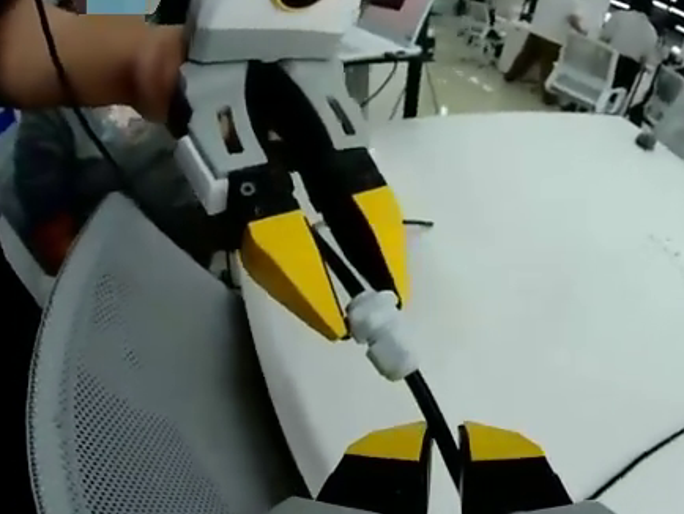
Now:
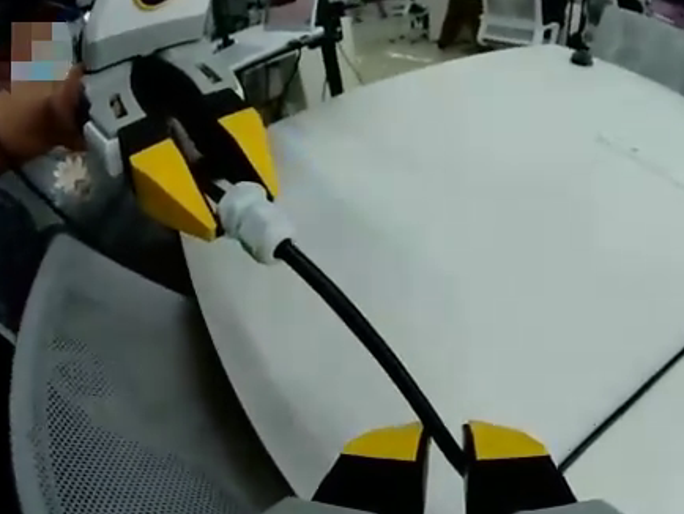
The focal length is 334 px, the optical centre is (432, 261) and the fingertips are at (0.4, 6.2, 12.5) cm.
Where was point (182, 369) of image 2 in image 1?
[216, 358]
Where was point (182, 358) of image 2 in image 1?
[218, 347]
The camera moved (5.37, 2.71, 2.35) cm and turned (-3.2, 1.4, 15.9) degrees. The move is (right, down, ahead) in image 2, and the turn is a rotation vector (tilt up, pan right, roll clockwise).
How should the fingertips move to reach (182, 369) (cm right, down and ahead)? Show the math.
Match in image 1: (216, 358)
Lens distortion: too large to triangulate
Depth by eye ~ 22.0 cm
Right of the camera ~ -21.9 cm
Down from the camera ~ 9.4 cm
Offset = (right, down, depth) - fingertips = (-21.9, 9.4, 22.0) - (0.4, 6.2, 12.5) = (-22.3, 3.2, 9.5) cm
Would closing now pinch that exact spot? no
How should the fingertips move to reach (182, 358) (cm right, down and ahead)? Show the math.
Match in image 1: (218, 347)
Lens distortion: too large to triangulate
Depth by eye ~ 22.9 cm
Right of the camera ~ -22.6 cm
Down from the camera ~ 8.7 cm
Offset = (right, down, depth) - fingertips = (-22.6, 8.7, 22.9) - (0.4, 6.2, 12.5) = (-23.0, 2.5, 10.4) cm
Would closing now pinch that exact spot? no
